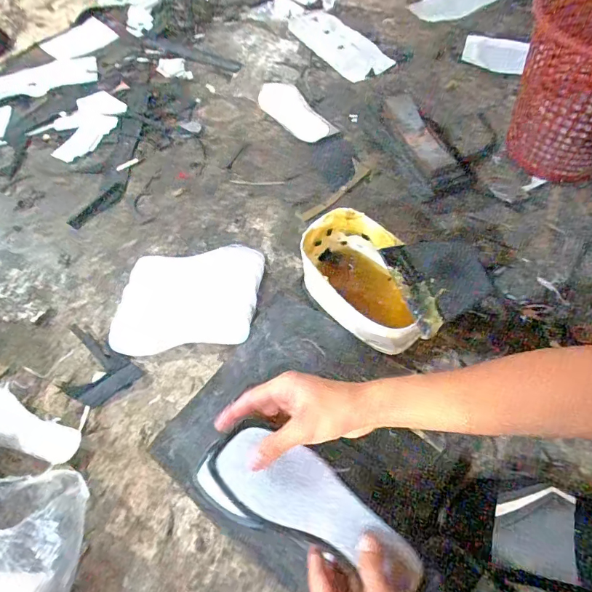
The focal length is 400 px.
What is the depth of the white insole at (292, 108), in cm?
86.0
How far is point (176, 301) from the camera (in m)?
0.64
